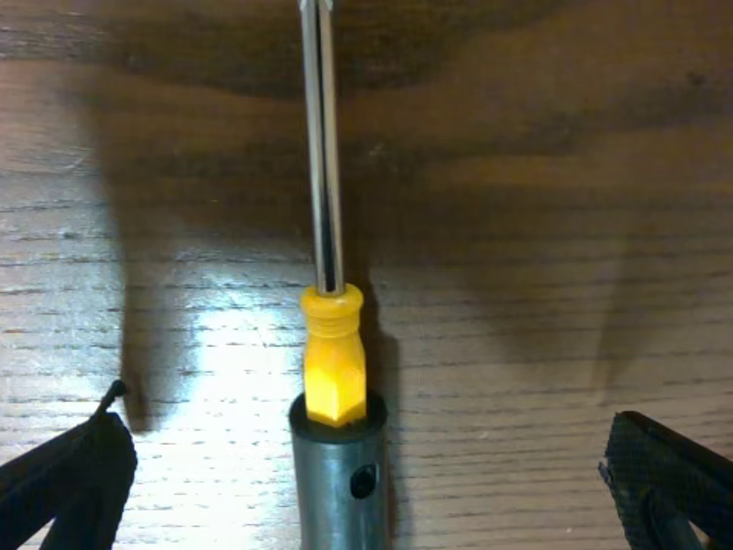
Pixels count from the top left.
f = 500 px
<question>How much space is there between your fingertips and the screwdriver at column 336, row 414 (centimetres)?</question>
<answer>1.4 centimetres in a straight line.</answer>
